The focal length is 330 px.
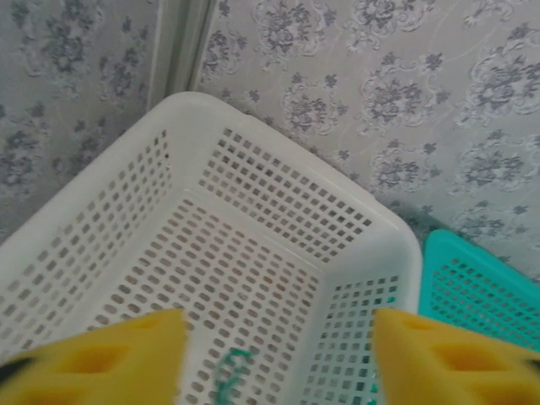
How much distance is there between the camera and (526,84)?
0.820ft

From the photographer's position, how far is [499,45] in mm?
238

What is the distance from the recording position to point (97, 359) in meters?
0.07

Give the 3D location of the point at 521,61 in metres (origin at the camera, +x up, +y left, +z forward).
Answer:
(0.104, -0.181, 0.239)

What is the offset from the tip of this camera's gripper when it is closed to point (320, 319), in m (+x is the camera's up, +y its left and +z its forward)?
(-0.083, -0.045, 0.241)

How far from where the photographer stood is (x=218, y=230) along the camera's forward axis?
345mm

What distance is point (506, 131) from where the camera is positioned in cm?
28.0

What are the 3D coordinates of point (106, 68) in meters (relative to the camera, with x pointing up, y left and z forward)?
(0.103, 0.128, 0.251)

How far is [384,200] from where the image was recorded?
15.41 inches

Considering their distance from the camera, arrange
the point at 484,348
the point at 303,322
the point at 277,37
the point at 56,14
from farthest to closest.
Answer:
the point at 303,322, the point at 277,37, the point at 56,14, the point at 484,348

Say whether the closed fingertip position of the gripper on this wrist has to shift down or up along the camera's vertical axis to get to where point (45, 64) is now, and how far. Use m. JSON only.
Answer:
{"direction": "up", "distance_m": 0.116}

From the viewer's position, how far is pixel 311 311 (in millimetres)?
341

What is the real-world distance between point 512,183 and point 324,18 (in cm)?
23.4

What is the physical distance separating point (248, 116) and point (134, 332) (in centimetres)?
24.7

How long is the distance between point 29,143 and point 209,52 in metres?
0.19

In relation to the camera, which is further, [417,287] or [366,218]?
[366,218]

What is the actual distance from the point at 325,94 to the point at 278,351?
24.8 centimetres

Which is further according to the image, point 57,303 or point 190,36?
point 190,36

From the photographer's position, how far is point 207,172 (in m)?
0.34

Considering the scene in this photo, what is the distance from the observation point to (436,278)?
0.36 meters

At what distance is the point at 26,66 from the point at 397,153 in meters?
0.31

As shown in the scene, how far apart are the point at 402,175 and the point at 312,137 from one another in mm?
104

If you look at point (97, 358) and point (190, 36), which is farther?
point (190, 36)

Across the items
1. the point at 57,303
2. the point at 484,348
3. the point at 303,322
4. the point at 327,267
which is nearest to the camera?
the point at 484,348

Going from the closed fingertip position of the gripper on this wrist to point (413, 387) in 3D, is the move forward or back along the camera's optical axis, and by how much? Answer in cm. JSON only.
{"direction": "back", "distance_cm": 2.4}

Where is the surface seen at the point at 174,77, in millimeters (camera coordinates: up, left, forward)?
(131, 104, 343)

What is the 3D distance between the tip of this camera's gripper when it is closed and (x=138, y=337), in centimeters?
3.7
